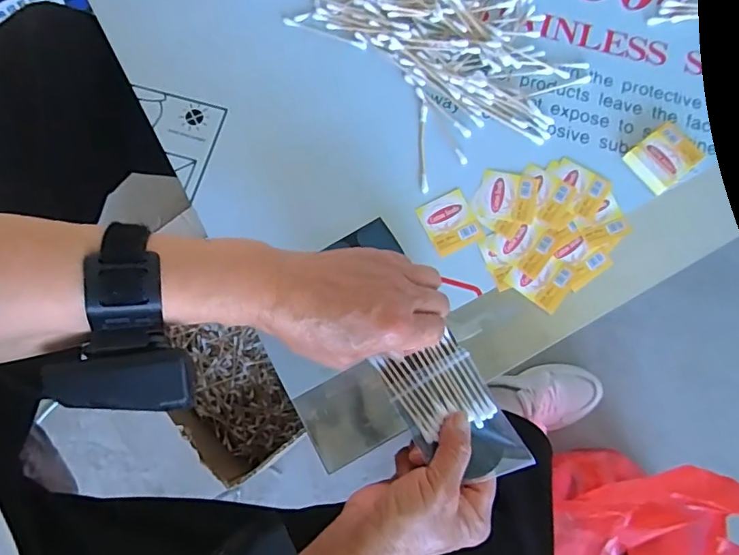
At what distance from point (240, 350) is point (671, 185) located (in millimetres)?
572

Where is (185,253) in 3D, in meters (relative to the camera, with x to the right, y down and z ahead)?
(-0.101, -0.013, 0.280)

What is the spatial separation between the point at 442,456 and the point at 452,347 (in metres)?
0.077

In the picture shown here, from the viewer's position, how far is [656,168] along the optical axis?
0.393 meters

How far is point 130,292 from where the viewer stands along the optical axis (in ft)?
0.843

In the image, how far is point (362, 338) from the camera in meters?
0.305

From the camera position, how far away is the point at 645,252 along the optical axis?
390 millimetres

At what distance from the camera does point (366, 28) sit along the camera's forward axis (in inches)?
16.57

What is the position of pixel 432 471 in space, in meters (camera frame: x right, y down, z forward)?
(0.040, 0.123, 0.324)

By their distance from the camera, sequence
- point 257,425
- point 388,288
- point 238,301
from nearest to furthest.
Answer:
point 238,301 < point 388,288 < point 257,425

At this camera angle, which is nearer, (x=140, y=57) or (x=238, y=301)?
(x=238, y=301)

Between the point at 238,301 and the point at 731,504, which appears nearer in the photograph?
the point at 238,301

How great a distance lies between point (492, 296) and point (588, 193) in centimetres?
11.2

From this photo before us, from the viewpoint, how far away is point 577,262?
386 mm

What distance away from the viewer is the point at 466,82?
1.341 ft

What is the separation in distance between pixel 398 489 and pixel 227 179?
0.262 metres

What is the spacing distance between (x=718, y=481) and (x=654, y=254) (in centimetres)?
29.5

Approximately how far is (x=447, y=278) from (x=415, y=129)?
0.125 metres

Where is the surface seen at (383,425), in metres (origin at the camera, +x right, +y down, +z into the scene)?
(0.010, 0.106, 0.367)

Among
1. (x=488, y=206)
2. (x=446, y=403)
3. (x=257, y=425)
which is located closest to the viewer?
(x=446, y=403)

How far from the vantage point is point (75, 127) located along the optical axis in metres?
0.556

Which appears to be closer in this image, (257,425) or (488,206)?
(488,206)

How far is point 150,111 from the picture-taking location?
415 mm
